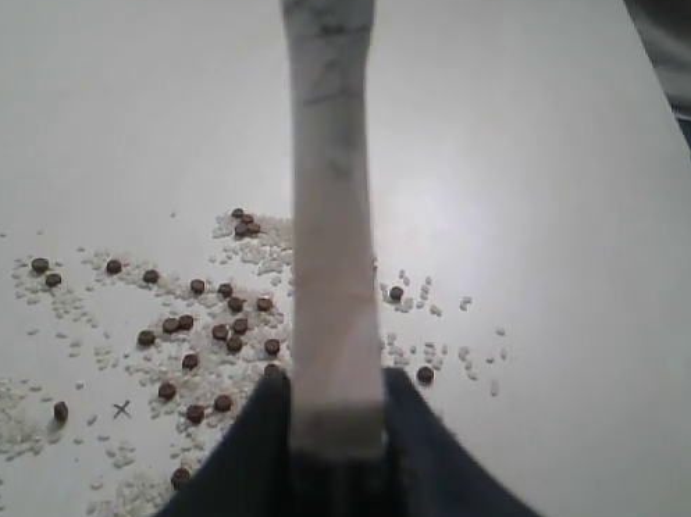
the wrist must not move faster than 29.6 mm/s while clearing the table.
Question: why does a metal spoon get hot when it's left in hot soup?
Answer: metal conducts heat well, so heat from the soup travels up the spoon.

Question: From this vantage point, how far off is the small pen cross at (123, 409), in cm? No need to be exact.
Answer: 29 centimetres

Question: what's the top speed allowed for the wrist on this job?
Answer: the wrist can go at most 29.6 mm/s.

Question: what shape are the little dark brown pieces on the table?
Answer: they're small and roundish, like little beads.

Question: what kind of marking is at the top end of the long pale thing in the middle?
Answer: dark, wavy streaks

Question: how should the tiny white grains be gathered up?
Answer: sweep them gently and slowly

